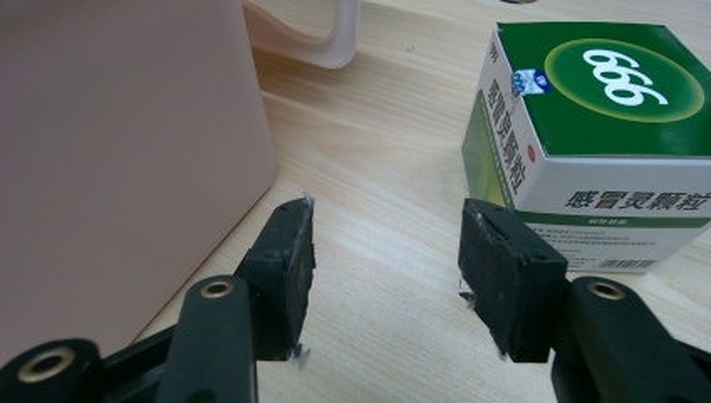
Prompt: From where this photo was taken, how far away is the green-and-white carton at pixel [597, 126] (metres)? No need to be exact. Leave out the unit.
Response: 0.12

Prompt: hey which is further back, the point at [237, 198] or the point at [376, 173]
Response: point at [376, 173]

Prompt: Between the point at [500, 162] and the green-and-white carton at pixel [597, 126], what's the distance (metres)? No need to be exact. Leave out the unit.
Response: 0.04

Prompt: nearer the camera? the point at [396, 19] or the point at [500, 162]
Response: point at [500, 162]

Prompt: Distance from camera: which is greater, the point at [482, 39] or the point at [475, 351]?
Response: point at [482, 39]

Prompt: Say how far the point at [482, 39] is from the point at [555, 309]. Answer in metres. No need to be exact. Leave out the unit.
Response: 0.28

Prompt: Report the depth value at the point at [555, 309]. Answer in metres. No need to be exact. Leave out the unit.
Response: 0.07

